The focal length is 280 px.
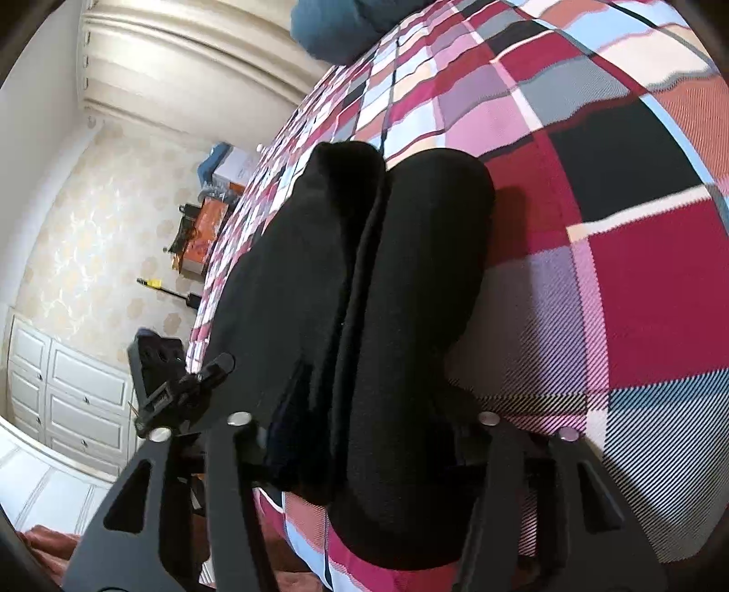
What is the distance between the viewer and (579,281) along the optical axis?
0.082 meters

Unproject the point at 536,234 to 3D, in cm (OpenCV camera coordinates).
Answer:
(7.4, -2.6, 10.3)

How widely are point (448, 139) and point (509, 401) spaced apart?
17.5 cm

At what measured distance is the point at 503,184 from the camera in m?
0.125

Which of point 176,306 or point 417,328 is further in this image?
point 176,306

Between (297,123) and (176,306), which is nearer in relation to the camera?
(297,123)

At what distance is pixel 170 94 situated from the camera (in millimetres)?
1217

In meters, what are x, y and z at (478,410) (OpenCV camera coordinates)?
(0.037, 0.038, 0.080)

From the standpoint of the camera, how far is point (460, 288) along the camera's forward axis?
0.337ft

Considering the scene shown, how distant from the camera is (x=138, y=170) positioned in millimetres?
1683

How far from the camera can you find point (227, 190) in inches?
76.02

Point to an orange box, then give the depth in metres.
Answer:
(205, 232), 1.810 metres

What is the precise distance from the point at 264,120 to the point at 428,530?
6.706ft

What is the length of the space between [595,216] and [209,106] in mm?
2158

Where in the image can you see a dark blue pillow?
(337,27)

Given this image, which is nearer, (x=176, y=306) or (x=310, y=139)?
(x=310, y=139)

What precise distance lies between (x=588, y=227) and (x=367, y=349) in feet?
0.328

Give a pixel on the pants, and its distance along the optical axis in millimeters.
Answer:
(364, 291), 107 millimeters

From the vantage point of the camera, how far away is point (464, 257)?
0.104 meters

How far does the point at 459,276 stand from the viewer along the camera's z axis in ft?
0.335
